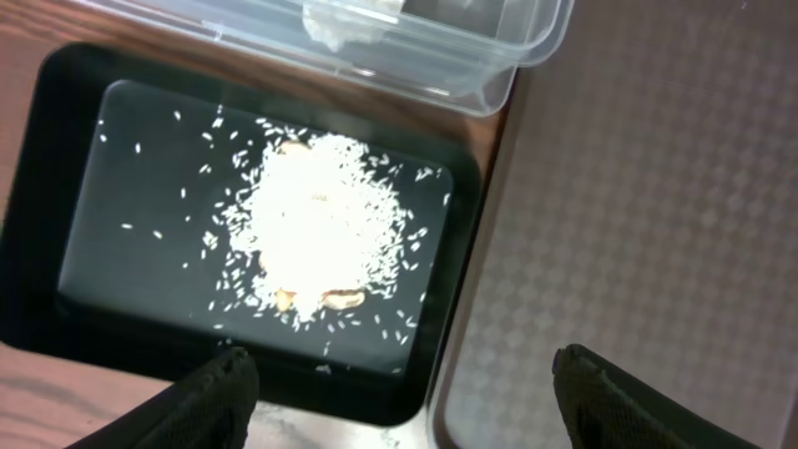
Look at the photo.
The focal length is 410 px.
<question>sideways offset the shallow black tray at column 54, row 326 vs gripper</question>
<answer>Maybe 0.231 m left.</answer>
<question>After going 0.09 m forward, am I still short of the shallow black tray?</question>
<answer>yes</answer>
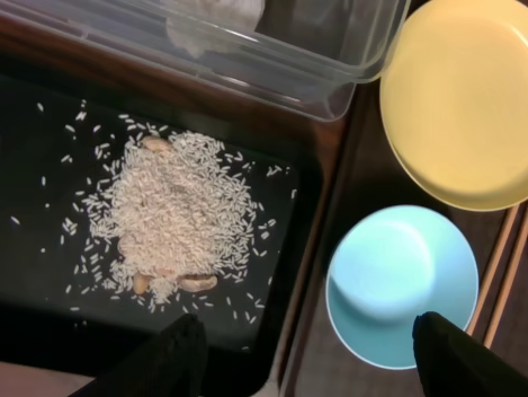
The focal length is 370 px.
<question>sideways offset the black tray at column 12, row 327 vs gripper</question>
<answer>Maybe 0.211 m left.</answer>
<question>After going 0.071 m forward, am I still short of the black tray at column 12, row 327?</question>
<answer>yes</answer>
